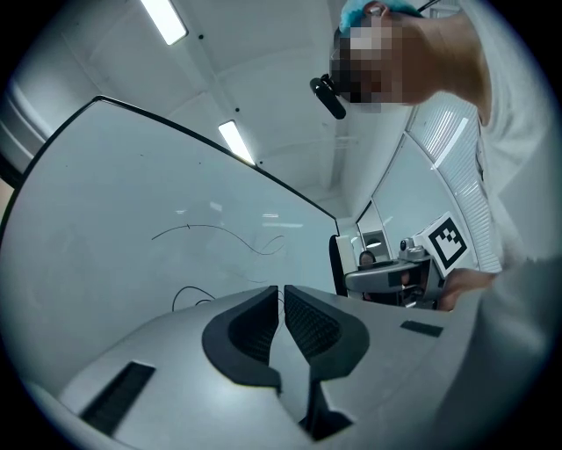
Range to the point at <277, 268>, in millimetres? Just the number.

358

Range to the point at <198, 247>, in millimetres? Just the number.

232

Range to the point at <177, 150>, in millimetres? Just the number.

253

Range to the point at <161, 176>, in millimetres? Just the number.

211

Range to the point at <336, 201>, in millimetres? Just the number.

2976

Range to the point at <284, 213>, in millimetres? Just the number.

474

